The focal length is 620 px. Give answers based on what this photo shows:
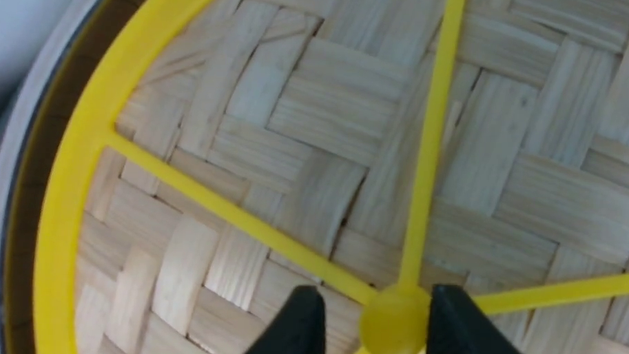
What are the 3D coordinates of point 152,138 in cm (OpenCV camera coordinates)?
(-3.5, -0.8, 13.9)

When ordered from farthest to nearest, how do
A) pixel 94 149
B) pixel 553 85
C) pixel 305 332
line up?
pixel 94 149 > pixel 553 85 > pixel 305 332

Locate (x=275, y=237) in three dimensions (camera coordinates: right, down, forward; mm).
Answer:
(-8, 12, 125)

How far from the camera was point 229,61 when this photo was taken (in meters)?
0.135

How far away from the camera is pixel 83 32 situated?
0.145 m

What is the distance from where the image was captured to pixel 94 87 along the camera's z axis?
0.146 meters

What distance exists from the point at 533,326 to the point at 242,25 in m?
0.086

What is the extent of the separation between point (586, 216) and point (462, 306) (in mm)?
32

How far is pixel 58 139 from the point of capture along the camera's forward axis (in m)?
0.146

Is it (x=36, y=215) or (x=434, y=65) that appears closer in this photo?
(x=434, y=65)

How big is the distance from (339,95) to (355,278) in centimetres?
3.7

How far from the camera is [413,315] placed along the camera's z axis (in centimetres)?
11.6

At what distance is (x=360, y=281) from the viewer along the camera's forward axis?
4.70 inches

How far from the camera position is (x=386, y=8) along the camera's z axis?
4.98 inches

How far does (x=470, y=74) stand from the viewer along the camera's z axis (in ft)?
0.398

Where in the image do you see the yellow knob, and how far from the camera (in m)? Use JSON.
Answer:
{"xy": [397, 331], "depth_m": 0.116}

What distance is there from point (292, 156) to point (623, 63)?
0.217 feet

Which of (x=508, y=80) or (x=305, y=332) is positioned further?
(x=508, y=80)
